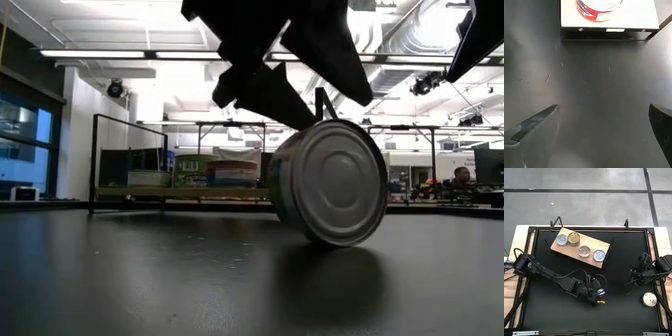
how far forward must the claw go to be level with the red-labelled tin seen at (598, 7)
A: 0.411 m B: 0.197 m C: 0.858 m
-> B
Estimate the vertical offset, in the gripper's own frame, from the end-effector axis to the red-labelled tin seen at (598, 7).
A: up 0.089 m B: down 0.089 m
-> A
